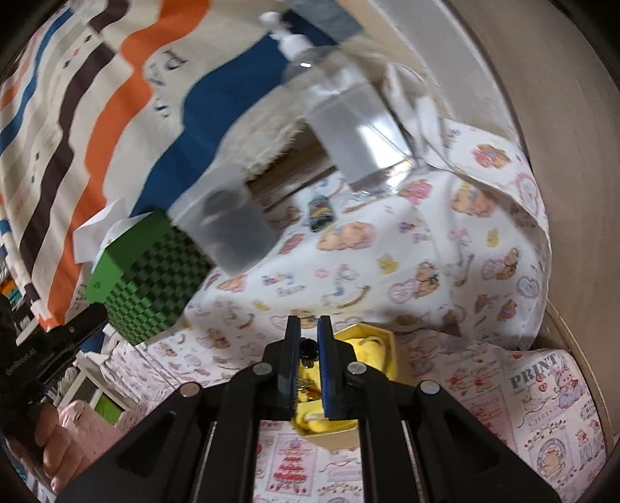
<question>How far back is pixel (x=140, y=336) relative to pixel (x=415, y=241), as seen by the camera?</question>
<answer>About 10.8 centimeters</answer>
<question>Tell me if the yellow jewelry box at pixel (x=371, y=348) is beyond 9 centimeters from the camera.</question>
<answer>Yes</answer>
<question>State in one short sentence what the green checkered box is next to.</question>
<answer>The green checkered box is next to a translucent plastic cup.</answer>
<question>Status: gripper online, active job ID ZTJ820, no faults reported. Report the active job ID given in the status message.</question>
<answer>ZTJ820</answer>
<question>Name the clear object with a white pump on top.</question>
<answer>pump bottle</answer>
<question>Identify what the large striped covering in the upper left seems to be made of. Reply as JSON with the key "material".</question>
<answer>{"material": "fabric"}</answer>
<question>From the camera, how far is the cloth-covered tabletop at pixel (x=426, y=247)?</question>
<answer>About 18.3 centimeters</answer>
